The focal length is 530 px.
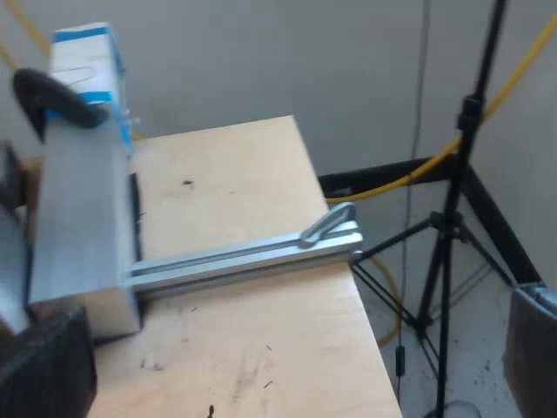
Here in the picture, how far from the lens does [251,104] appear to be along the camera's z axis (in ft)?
4.368

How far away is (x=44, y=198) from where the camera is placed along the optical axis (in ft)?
1.837

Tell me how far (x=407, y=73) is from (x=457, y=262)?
22.12 inches

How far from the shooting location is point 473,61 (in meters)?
1.394

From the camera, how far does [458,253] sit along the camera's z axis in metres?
1.574

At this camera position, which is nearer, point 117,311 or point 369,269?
point 117,311

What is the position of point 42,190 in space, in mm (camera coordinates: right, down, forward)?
(-258, -30, 568)

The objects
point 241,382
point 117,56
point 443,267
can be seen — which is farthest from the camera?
point 443,267

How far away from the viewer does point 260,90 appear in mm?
1306

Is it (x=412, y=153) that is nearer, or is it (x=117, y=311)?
(x=117, y=311)

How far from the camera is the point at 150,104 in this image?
1.261m

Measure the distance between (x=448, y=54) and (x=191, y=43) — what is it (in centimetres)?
64.7

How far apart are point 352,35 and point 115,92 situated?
0.722 metres

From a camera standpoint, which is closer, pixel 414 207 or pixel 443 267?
pixel 443 267

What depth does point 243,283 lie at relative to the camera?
0.570 meters

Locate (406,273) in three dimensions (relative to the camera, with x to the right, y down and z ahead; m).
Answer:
(0.350, 0.161, 1.548)

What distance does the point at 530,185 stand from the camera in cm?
131.9

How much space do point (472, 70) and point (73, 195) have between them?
117.5 centimetres

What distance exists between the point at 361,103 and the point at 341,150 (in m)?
0.159

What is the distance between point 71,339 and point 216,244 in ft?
1.685

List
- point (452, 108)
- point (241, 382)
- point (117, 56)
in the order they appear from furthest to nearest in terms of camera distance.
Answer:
1. point (452, 108)
2. point (117, 56)
3. point (241, 382)

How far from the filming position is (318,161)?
1532 millimetres

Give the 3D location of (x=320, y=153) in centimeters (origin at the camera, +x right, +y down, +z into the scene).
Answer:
(9.8, -18.5, 151.1)
